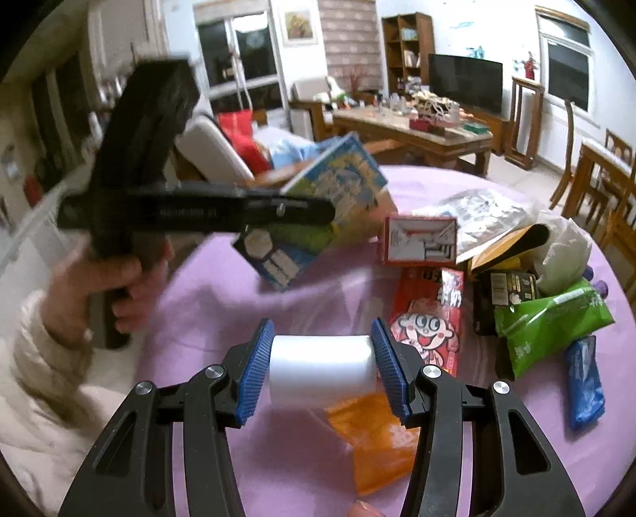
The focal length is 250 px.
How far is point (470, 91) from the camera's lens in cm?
225.0

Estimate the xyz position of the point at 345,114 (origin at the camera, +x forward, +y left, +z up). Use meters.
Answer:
(2.208, -0.274, 1.466)

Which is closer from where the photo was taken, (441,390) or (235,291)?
(441,390)

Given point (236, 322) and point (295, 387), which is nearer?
point (295, 387)

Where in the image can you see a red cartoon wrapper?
[427,318]

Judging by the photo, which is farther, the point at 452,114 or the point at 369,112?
the point at 369,112

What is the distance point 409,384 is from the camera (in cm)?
7.3

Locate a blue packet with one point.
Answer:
[585, 381]

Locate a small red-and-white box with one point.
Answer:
[422, 238]

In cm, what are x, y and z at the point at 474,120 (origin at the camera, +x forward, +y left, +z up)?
(153.5, -131.1, 118.0)

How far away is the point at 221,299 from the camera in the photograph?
223mm

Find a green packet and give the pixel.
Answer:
(552, 318)

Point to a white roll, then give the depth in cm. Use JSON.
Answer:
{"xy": [321, 365], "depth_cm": 10.8}

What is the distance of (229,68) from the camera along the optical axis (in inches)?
96.37

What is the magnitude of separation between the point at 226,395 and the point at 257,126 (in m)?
3.077

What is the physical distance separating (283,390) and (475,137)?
197.1 cm

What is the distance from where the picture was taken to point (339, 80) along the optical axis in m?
3.096

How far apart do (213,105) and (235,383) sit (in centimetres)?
365.1

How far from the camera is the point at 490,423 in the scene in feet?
0.166

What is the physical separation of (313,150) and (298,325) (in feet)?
3.376

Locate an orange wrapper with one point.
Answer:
(377, 446)

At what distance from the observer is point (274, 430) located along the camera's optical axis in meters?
0.138

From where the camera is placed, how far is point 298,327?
196mm
